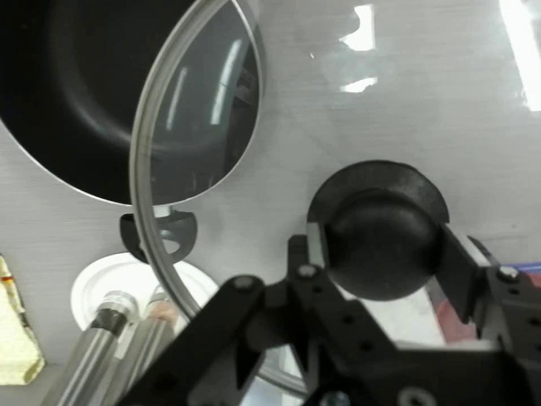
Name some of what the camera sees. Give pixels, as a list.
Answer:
- lid [381, 113]

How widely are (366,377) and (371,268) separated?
0.086 m

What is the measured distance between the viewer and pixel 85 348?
0.564 meters

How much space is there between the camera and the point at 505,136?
397 millimetres

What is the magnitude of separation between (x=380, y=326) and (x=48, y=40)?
488mm

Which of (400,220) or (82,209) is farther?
(82,209)

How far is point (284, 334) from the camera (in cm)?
11.8

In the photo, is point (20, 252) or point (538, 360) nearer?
point (538, 360)

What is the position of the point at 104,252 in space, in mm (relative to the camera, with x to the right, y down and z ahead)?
(-233, 70, 606)

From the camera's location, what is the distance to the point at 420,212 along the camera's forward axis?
6.14 inches

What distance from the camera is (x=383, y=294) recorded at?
0.161 meters

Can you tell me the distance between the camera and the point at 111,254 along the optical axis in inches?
23.91

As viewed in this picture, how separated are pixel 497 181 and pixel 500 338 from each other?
0.380 metres

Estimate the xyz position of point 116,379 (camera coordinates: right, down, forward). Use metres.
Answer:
(-0.177, 0.206, 0.498)

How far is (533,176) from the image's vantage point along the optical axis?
0.420m

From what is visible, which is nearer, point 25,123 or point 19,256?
point 25,123

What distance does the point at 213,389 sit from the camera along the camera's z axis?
87 mm

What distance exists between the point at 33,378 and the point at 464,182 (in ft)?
2.424
